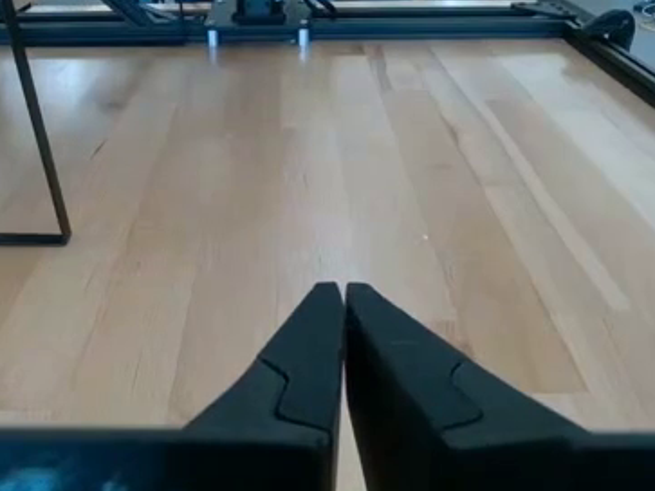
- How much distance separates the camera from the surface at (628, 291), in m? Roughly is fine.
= 0.32
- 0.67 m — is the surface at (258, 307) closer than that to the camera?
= Yes.
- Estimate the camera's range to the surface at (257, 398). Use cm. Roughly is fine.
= 7
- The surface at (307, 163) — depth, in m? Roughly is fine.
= 0.44
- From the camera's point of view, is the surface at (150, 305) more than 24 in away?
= No.
